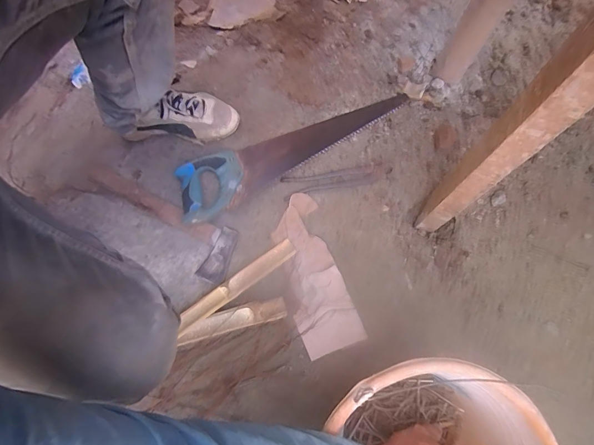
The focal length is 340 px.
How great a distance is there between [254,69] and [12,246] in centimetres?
59.8

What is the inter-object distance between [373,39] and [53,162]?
80.5cm

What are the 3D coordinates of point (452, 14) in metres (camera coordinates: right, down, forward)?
(0.387, -0.518, 0.845)

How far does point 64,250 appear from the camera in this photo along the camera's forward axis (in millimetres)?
340

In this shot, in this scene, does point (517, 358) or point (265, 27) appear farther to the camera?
point (265, 27)

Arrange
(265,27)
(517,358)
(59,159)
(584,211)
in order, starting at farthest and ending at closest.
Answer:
(265,27) > (59,159) > (584,211) > (517,358)

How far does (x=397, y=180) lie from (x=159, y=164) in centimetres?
48.1

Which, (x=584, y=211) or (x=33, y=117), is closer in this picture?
(x=584, y=211)

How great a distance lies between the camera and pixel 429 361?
0.411 metres

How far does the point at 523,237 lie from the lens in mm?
644

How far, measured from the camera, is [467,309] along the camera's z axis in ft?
1.994

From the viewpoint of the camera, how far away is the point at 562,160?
0.692 meters

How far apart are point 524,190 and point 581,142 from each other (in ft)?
0.591

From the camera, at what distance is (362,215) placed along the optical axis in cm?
65.1

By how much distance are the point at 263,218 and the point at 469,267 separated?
395mm

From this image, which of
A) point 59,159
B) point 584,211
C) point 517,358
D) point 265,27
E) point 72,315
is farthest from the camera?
point 265,27

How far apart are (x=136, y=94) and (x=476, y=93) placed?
2.388 ft

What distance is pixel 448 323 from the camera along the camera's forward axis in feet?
1.945

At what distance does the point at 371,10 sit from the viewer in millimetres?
880

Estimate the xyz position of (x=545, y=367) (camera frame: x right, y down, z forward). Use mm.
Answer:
(429, 249, 585)

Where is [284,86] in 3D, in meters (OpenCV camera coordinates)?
(-0.027, -0.299, 0.745)

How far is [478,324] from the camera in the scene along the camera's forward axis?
602 millimetres

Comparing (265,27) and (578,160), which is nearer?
(578,160)
